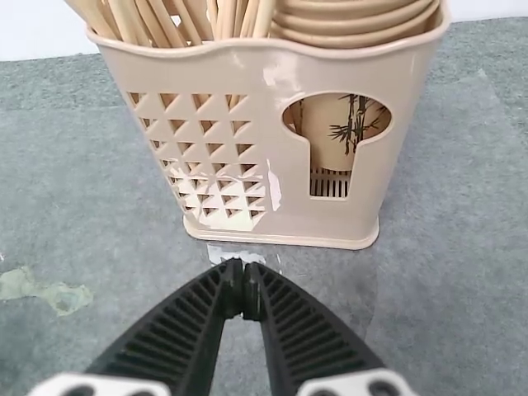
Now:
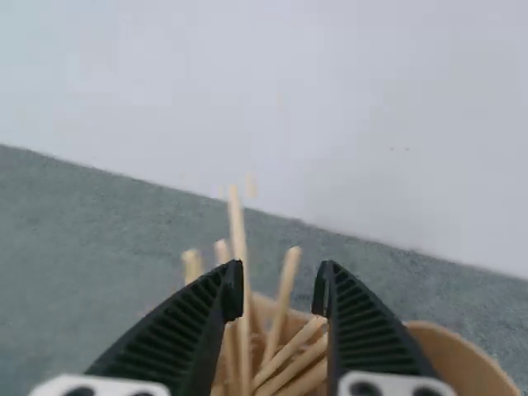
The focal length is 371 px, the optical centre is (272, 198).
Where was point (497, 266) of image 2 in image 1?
[485, 14]
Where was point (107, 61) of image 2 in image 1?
out of view
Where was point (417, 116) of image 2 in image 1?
out of view
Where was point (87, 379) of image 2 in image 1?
on the gripper
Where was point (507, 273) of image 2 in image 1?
[497, 17]
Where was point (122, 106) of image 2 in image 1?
out of view
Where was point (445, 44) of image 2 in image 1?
out of view
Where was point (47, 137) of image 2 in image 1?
[7, 49]
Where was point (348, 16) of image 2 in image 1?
out of view
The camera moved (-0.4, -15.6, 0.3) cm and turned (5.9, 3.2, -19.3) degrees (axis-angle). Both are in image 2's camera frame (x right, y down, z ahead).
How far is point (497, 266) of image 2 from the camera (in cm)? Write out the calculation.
Same point in image 1: (485, 14)
Lens distortion: small
Without the rotation = (485, 14) rotated by (-5.9, -3.2, 19.3) degrees = (491, 134)
Disparity in y = 134 - 266 = -132 px
Pixels from centre = 134 - 198 = -64 px
Depth = (focal length * move down - pixels from centre * move ahead) / disparity = (371 * (-15.6) - (-64) * 0.3) / (-132) = (-5787.6 - (-19.2)) / (-132) = -5768.4 / (-132) = 43.7 cm
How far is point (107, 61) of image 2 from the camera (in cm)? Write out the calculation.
Same point in image 1: out of view, so can't triangulate
Depth by eye: about 34.7 cm
